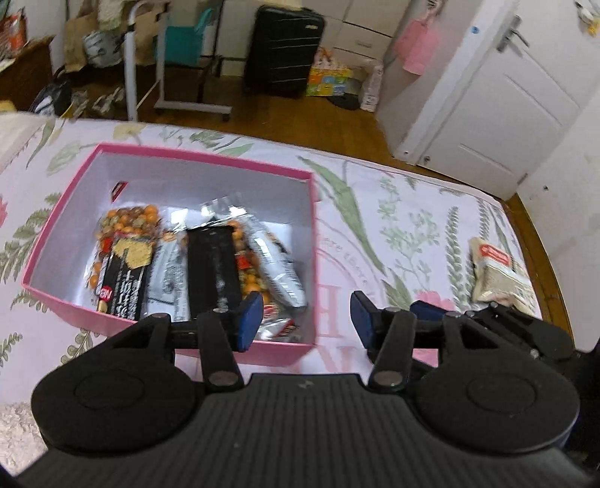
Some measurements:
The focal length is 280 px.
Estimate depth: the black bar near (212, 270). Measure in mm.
approx. 274 millimetres
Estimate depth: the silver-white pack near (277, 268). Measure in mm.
approx. 274 millimetres
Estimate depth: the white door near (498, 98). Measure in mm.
approx. 1014 millimetres
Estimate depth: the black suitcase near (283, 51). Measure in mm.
approx. 1221 millimetres
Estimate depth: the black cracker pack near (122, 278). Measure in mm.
approx. 250 millimetres
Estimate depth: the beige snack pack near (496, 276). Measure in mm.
approx. 394 millimetres
